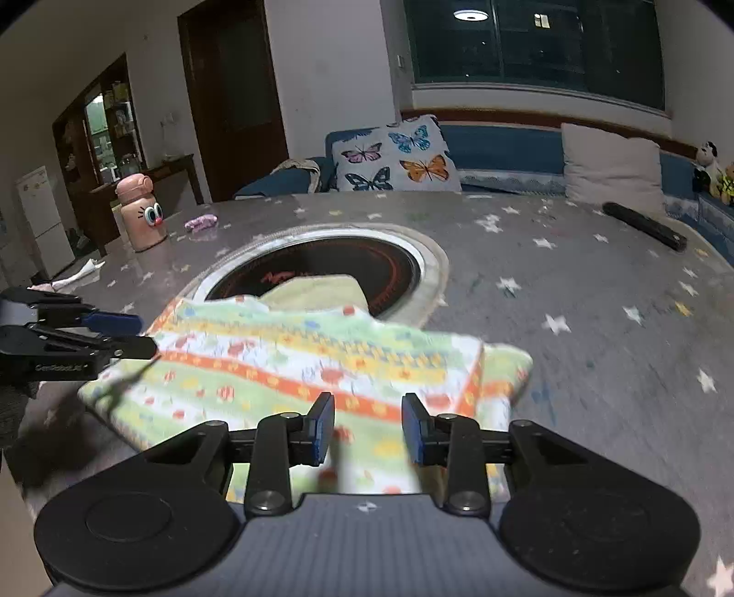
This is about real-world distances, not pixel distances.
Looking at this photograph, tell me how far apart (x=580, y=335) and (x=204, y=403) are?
271 mm

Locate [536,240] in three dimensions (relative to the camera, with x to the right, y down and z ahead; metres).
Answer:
(0.205, -0.094, 0.370)

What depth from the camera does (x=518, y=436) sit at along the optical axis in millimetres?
79

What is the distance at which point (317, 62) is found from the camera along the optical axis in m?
1.68

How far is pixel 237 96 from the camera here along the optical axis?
6.967 ft

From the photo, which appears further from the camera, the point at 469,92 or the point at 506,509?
the point at 469,92

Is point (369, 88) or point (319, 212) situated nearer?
point (319, 212)

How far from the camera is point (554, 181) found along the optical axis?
1.50m

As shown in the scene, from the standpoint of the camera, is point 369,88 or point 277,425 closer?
point 277,425

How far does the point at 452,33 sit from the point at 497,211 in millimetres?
2434

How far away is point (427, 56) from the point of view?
6.582 ft

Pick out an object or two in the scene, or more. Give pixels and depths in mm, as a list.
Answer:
- grey starry tabletop (597, 294): 267 mm
- pink bottle (139, 212): 521 mm
- round black cooktop (344, 256): 398 mm

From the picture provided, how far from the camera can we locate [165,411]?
0.615 feet

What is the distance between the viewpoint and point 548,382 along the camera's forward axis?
19.6 centimetres

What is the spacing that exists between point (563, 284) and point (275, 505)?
31.6 centimetres

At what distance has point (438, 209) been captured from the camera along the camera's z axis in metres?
0.49

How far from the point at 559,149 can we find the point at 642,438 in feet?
5.89

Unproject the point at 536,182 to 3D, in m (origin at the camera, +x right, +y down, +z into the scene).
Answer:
(0.896, -0.716, 1.536)
